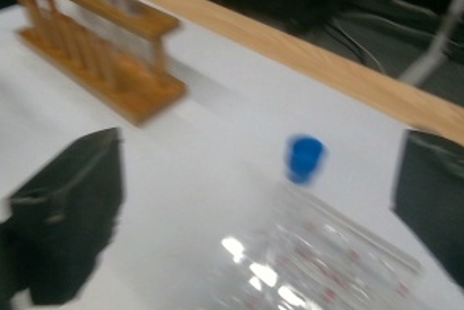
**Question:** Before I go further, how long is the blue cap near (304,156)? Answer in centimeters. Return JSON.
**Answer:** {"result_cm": 2.3}

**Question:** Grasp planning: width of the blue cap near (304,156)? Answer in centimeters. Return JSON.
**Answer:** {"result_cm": 1.5}

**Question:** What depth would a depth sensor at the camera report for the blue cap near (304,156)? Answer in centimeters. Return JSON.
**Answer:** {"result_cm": 14.9}

